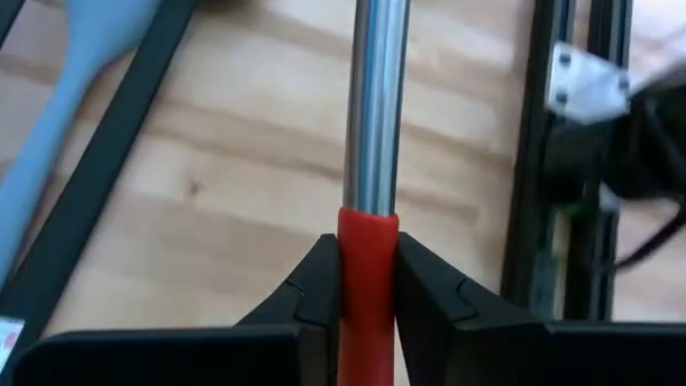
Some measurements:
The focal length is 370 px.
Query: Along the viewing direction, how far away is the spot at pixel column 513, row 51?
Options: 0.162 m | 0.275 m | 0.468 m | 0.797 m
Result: 0.275 m
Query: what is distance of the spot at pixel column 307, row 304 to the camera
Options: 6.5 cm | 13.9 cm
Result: 6.5 cm
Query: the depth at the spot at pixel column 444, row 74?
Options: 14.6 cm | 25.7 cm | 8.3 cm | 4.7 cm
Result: 25.7 cm
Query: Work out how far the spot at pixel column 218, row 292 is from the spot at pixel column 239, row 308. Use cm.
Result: 1.5 cm
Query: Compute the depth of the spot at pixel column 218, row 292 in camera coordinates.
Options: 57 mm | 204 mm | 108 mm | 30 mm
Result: 204 mm
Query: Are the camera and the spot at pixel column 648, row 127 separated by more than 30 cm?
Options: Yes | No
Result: No
